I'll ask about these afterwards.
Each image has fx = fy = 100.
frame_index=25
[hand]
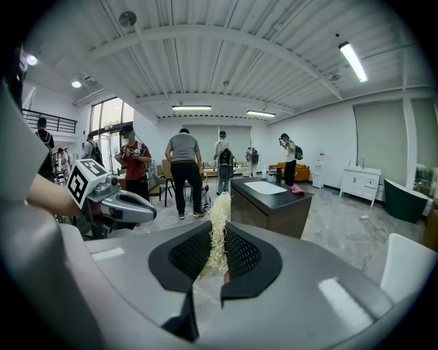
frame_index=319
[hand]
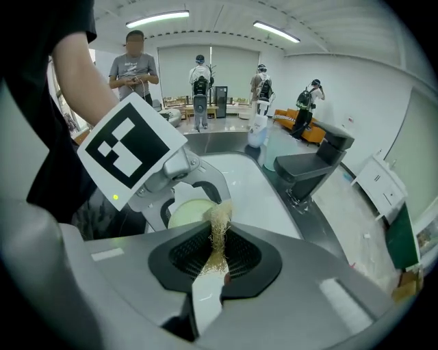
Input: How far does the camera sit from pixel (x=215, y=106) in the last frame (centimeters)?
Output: About 295 centimetres from the camera.
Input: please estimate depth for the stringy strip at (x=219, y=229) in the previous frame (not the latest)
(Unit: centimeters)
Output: That's 9 centimetres.
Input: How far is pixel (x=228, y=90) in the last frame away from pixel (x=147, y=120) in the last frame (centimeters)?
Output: Just about 428 centimetres.
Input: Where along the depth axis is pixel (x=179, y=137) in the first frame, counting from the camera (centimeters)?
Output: Roughly 149 centimetres.
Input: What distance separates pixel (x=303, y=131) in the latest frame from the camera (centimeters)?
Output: Roughly 229 centimetres.
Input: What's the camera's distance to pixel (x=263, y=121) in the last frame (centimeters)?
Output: Approximately 32 centimetres.
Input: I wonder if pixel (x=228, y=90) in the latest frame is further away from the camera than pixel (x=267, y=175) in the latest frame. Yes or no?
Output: yes
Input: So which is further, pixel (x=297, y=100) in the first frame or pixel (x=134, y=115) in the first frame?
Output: Pixel (x=134, y=115) in the first frame, it's more distant.
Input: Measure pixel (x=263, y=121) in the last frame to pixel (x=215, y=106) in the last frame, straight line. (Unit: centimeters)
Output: Straight line: 323 centimetres.
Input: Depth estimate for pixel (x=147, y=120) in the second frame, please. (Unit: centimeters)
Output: I'd say 7 centimetres.
